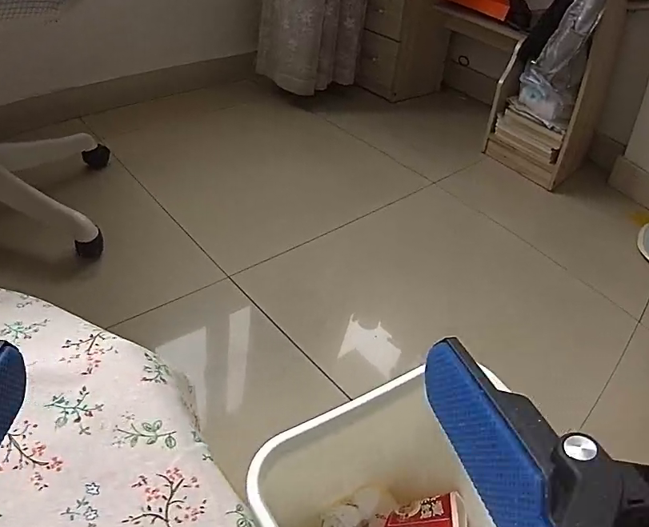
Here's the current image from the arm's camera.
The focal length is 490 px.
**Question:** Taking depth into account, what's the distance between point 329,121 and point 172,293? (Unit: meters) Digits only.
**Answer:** 0.77

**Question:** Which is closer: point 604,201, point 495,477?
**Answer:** point 495,477

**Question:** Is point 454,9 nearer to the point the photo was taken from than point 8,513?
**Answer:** no

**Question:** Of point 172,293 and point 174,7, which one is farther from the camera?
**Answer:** point 174,7

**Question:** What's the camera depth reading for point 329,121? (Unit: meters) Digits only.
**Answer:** 1.34

